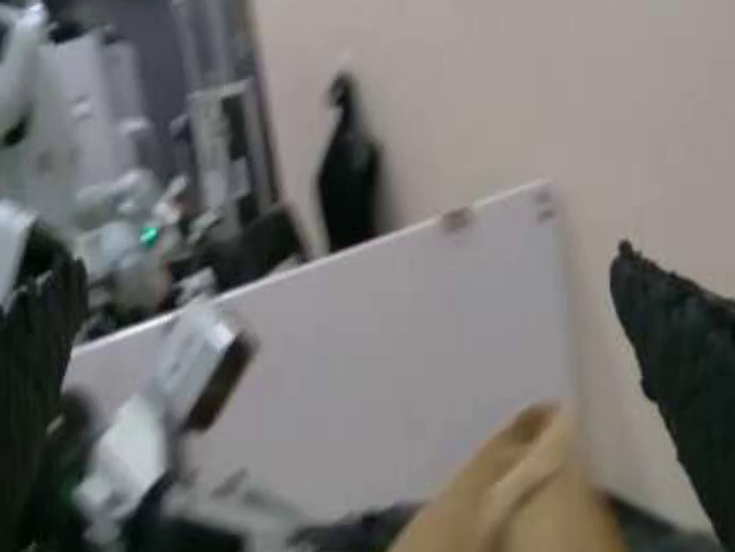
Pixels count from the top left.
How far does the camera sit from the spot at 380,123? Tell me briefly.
Somewhere near 138.0 centimeters.
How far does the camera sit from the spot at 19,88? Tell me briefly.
Somewhere near 98.1 centimeters.
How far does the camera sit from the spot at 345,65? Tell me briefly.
Somewhere near 146.7 centimeters.
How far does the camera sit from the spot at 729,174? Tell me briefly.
Somewhere near 72.9 centimeters.
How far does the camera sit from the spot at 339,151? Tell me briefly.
Somewhere near 149.1 centimeters.
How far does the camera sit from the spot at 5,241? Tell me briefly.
Somewhere near 29.1 centimeters.
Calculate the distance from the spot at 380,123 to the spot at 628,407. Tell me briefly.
Roughly 67.9 centimeters in a straight line.
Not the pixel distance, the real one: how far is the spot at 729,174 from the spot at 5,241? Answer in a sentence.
It's about 71.1 centimeters.
